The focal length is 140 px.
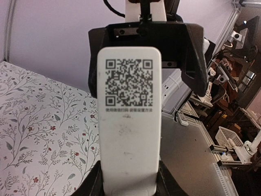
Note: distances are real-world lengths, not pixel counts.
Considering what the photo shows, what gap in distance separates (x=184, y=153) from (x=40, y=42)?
84.1 cm

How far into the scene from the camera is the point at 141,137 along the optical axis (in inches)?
2.95

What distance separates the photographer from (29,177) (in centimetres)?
23.4

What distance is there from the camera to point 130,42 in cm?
15.7

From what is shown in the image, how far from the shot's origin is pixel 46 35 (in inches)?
20.75

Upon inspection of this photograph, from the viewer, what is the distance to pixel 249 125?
7.169 feet

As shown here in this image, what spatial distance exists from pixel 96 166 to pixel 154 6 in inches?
8.11

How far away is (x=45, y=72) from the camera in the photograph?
24.21 inches

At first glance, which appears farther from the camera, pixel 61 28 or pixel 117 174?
pixel 61 28

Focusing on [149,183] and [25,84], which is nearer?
[149,183]

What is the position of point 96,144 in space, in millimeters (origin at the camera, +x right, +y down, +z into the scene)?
(-105, 154, 418)

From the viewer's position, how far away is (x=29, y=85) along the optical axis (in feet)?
1.575

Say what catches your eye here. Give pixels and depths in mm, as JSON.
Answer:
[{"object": "remote control", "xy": [129, 122], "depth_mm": 75}]

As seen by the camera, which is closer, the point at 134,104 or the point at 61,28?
the point at 134,104

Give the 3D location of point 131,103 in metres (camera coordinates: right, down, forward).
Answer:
(0.001, 0.004, 0.074)

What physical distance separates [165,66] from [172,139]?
1.679 feet

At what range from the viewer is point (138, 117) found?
0.074m

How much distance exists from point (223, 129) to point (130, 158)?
1.322 metres
